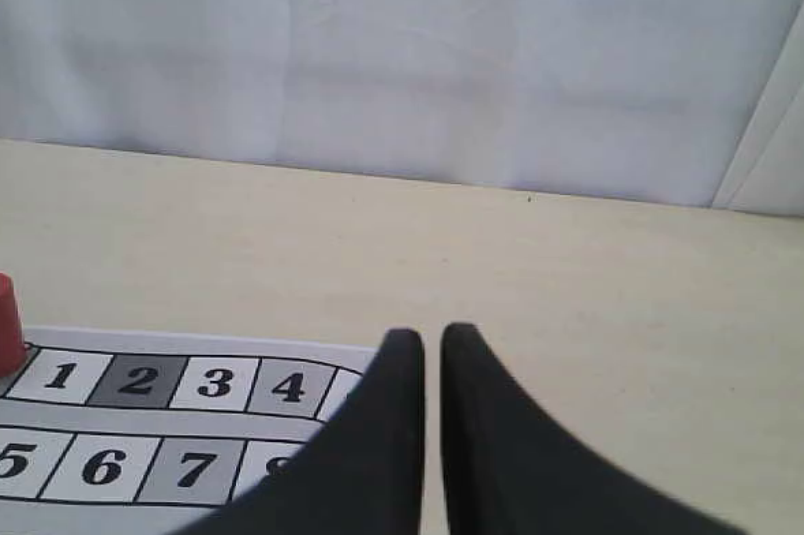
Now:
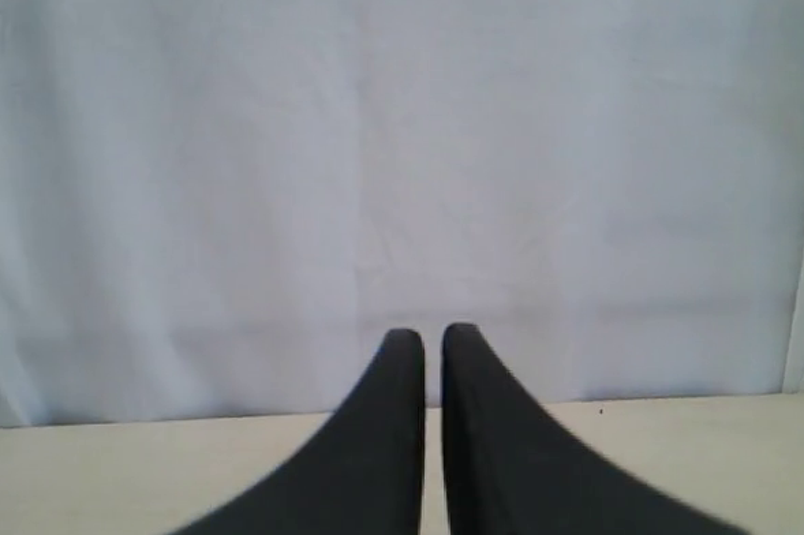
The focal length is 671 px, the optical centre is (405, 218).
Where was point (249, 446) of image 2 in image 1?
[147, 180]
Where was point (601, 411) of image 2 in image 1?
[530, 199]
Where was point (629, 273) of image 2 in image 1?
[593, 58]
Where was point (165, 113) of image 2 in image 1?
out of view
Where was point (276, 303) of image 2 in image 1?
[193, 27]
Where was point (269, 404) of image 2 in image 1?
[175, 145]
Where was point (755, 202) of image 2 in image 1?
out of view
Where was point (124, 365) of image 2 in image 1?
[6, 71]
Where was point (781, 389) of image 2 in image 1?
[711, 204]
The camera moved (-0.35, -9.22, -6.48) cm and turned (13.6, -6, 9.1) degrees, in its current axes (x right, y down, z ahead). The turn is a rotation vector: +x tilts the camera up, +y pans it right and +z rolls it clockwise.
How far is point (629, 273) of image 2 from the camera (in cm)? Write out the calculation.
In image 1: (593, 58)
Lens distortion: small
Without the rotation = (593, 58) rotated by (-13.6, 6, -9.1) degrees = (648, 184)
Disparity in y = 184 - 273 = -89 px
Pixels from centre = 184 - 218 = -34 px
Depth = (focal length · move down - pixels from centre · move ahead) / disparity = (671 · (-9.22) - (-34) · (-6.48)) / (-89) = (-6186.62 - 220.32) / (-89) = -6406.94 / (-89) = 72.0 cm
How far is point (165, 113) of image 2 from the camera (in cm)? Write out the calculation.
In image 1: out of view, so can't triangulate
Depth by eye ≈ 70.9 cm
